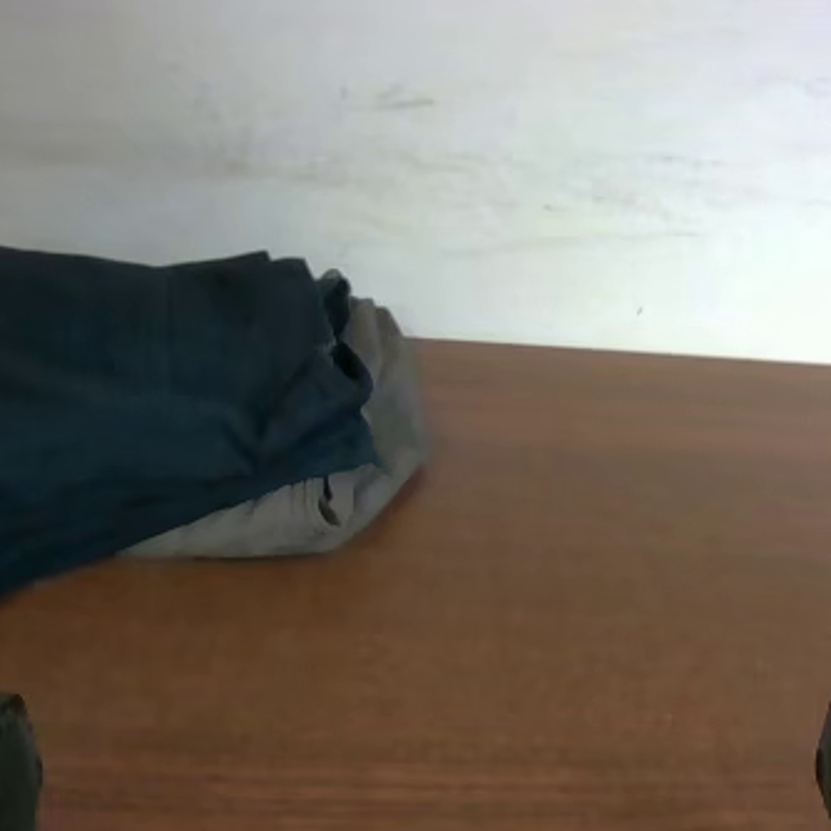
the grey garment at [302, 518] left/right of gripper ... Left.
lateral move to align with the navy garment at [103, 396] ... 16.4 cm to the left.
gripper advance to level with the grey garment at [302, 518] ... 24.6 cm.
